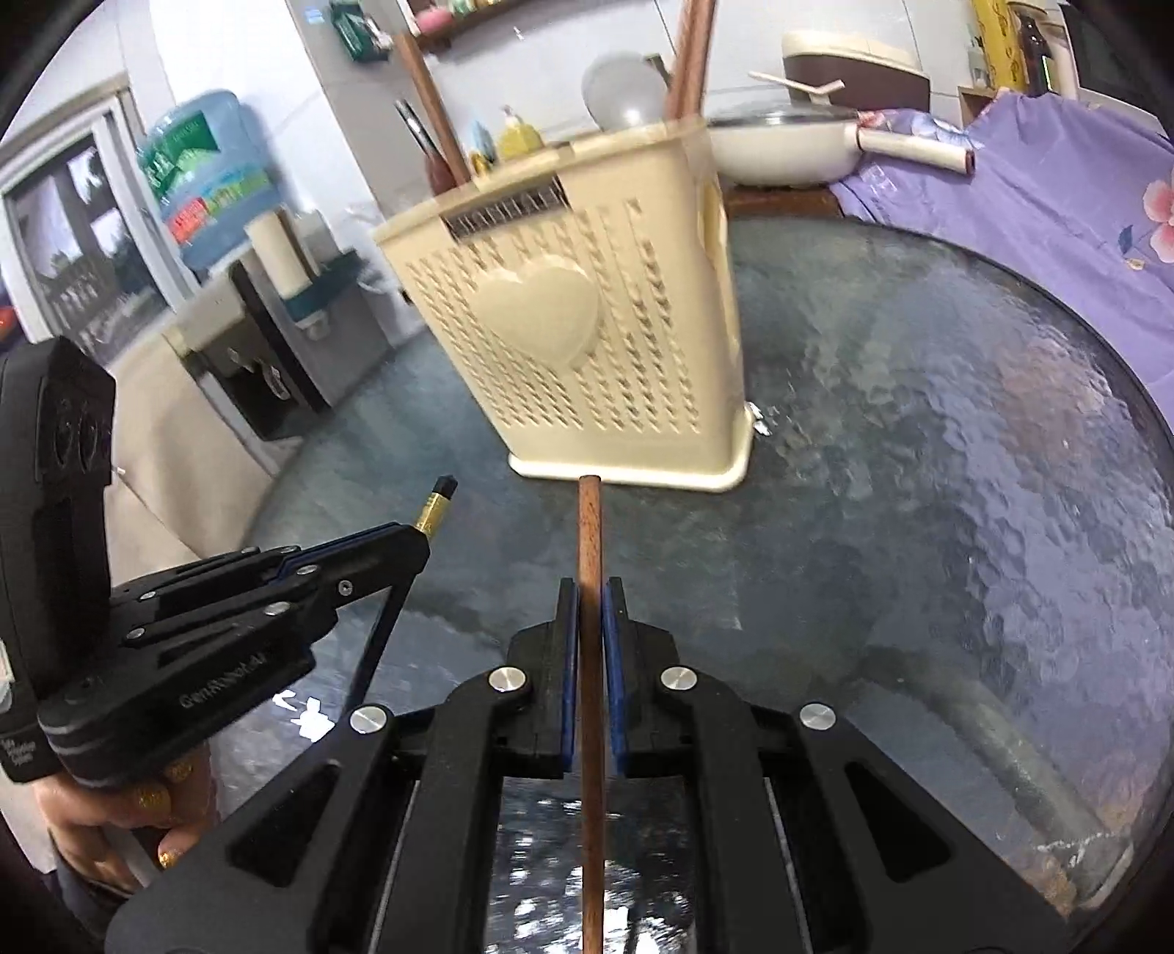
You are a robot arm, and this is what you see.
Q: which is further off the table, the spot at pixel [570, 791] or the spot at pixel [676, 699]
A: spot at pixel [676, 699]
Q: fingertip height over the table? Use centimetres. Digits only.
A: 5.3
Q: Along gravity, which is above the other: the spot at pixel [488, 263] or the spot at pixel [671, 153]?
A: spot at pixel [671, 153]
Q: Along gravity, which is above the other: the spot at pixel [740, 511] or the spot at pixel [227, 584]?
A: spot at pixel [227, 584]
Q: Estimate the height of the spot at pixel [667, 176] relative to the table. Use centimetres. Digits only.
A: 14.3
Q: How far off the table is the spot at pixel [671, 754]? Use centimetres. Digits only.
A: 8.3
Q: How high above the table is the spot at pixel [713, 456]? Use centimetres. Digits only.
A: 2.1
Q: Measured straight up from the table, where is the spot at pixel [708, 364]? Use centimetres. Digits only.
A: 7.0
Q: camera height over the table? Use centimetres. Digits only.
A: 16.4
